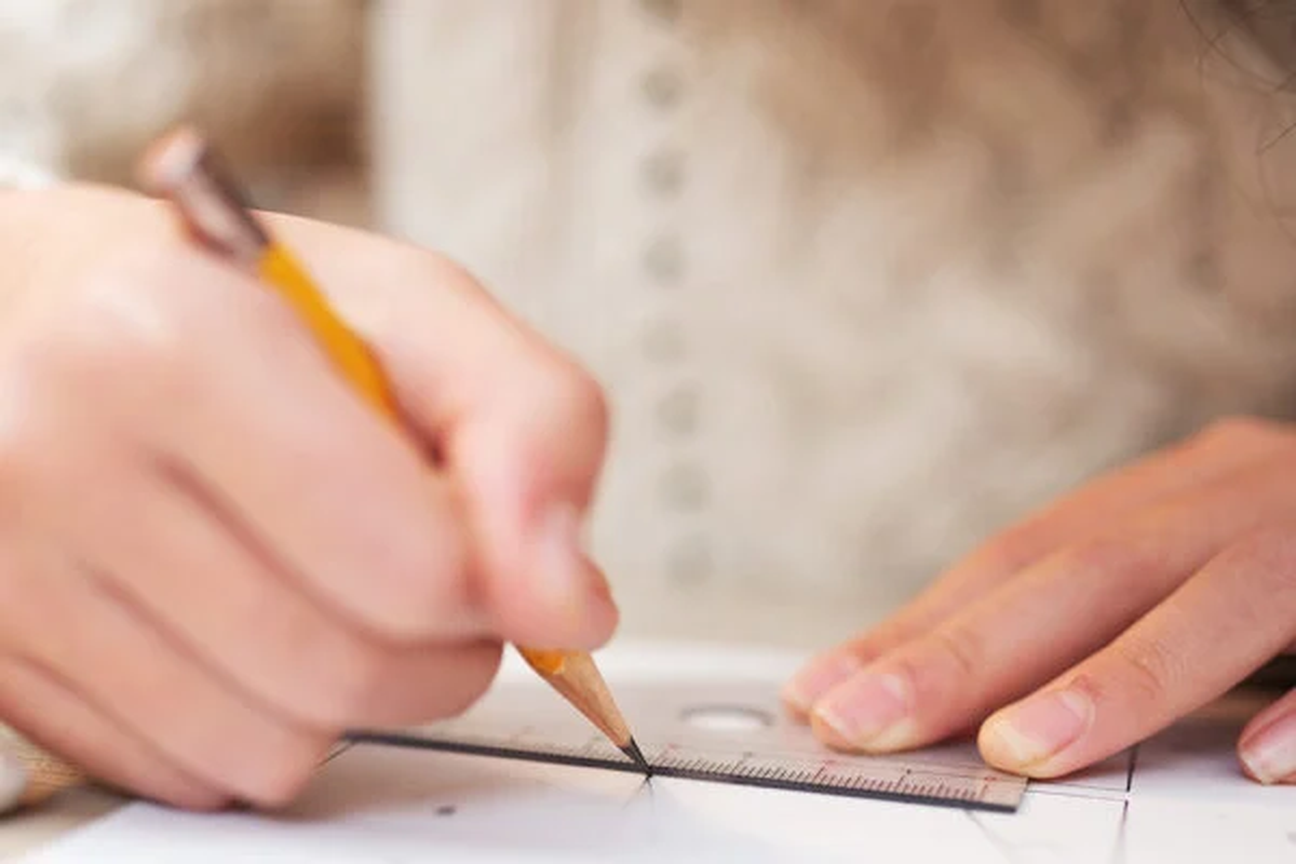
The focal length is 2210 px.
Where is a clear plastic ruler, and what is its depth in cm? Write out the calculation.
Location: (709, 741)
Endpoints: (353, 735), (1020, 780)
Apparent size = √((1020 - 353)² + (780 - 735)²) = 669 px
Physical size ≈ 11.2 cm
Depth = focal length · physical size / apparent size = 2210 · 11.2 / 669 = 37.0 cm
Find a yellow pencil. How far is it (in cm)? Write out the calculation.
Location: (353, 357)
Endpoints: (167, 137), (646, 767)
Apparent size = √((646 - 167)² + (767 - 137)²) = 791 px
Physical size ≈ 10.9 cm
Depth = focal length · physical size / apparent size = 2210 · 10.9 / 791 = 30.5 cm
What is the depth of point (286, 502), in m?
0.30
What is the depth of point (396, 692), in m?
0.32
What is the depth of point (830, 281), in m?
0.55
